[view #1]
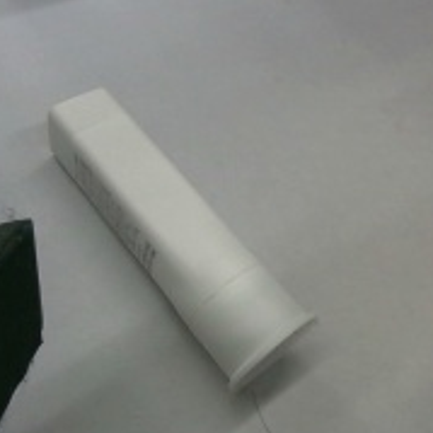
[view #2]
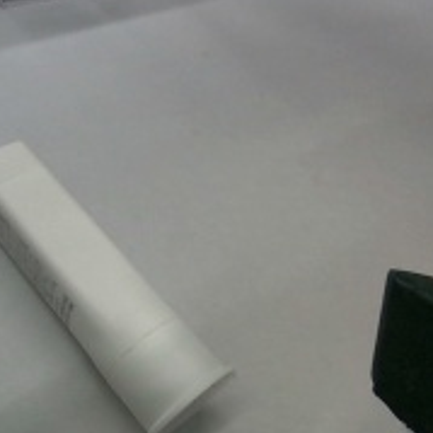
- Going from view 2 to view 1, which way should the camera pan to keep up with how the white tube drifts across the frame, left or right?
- Right.
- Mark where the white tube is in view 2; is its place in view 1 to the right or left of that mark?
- Right.
